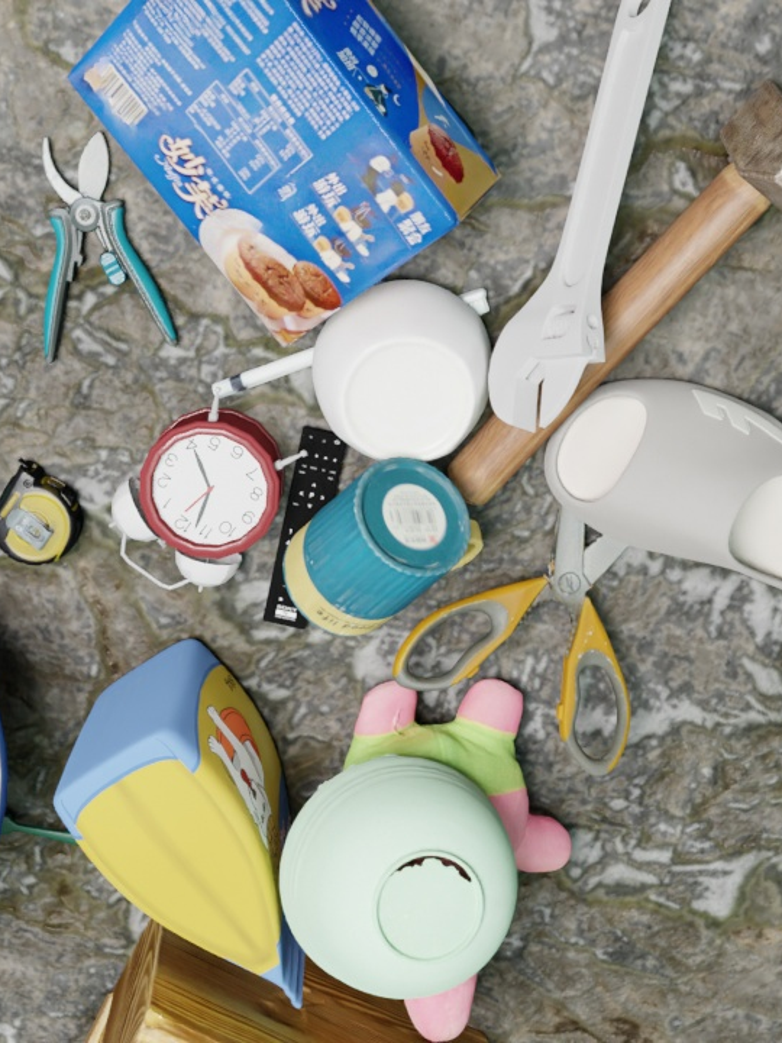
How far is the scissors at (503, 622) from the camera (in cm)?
87.1
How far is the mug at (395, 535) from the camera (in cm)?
83.5
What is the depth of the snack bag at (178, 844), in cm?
88.2
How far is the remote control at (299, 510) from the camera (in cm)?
89.3
